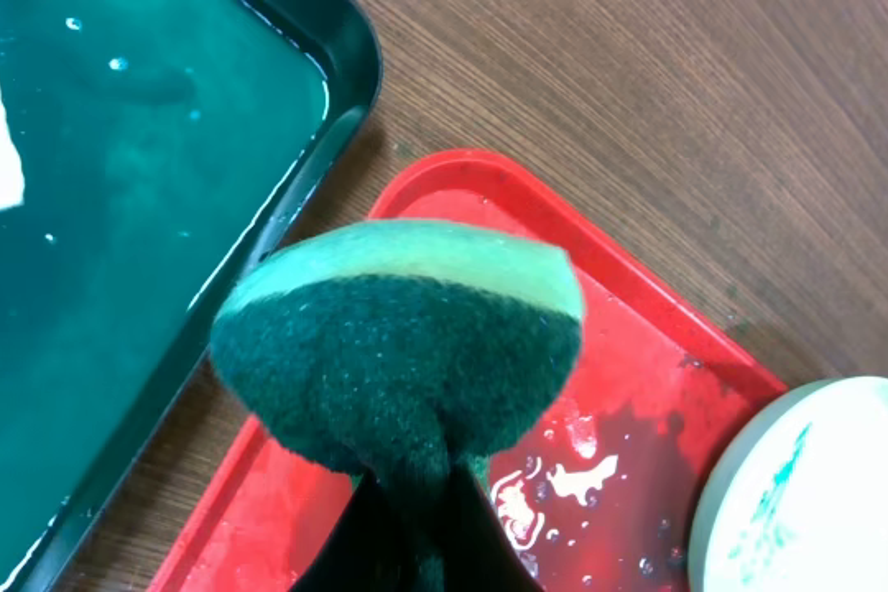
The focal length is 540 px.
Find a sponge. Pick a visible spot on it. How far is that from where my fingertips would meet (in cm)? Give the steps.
Where the fingertips would meet: at (417, 486), depth ≈ 9.5 cm
Sponge: at (397, 331), depth ≈ 7.3 cm
Ahead = object depth - fingertip depth = 7.3 - 9.5 = -2.2 cm
Right of the fingertips ≈ -0.3 cm
Down from the fingertips ≈ -2.9 cm
Straight-line distance = sqrt(ahead^2 + right^2 + down^2) = sqrt((-2.2)^2 + (-0.3)^2 + (-2.9)^2) = 3.7 cm
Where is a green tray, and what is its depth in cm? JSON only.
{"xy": [188, 106], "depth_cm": 18.7}
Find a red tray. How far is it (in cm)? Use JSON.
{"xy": [668, 387], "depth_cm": 28.3}
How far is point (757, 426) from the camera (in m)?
0.284
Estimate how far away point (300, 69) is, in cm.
20.1
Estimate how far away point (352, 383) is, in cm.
7.5
